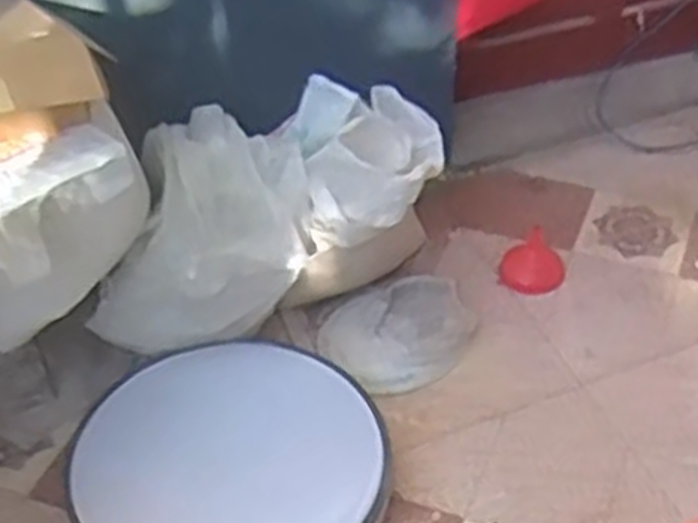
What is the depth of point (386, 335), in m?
1.765
